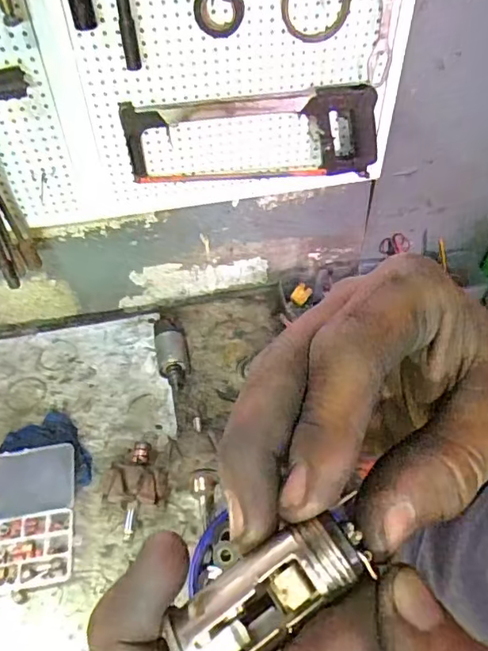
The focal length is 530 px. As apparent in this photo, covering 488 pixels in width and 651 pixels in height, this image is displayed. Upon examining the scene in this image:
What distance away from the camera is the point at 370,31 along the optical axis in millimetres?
752

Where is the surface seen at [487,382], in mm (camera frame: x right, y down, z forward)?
(78, 18, 169)

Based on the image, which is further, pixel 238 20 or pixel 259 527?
pixel 238 20

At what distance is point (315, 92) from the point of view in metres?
0.779

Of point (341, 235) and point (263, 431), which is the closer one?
point (263, 431)

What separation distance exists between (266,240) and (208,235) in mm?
126

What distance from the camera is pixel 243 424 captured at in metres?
0.153

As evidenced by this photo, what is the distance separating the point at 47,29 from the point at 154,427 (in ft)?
2.042

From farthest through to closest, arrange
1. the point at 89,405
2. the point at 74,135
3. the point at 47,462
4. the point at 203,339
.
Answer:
the point at 203,339 > the point at 89,405 > the point at 47,462 > the point at 74,135

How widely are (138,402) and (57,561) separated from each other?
28.1 centimetres

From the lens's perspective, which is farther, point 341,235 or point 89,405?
point 341,235

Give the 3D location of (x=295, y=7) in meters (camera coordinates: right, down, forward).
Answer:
(0.071, -0.445, 0.718)

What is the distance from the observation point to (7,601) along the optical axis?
0.759m

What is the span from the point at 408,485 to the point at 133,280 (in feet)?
3.288

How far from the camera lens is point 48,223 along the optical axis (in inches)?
35.44

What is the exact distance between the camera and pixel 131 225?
38.44 inches

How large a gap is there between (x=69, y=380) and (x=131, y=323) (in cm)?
16.5

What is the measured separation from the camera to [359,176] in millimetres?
914

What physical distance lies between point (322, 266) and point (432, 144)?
13.37 inches

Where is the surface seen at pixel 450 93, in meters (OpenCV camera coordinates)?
(0.370, -0.417, 0.924)

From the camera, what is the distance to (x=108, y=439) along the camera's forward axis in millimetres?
924

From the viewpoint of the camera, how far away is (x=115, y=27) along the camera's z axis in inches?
26.24

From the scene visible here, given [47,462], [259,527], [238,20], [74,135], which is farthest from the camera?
[47,462]
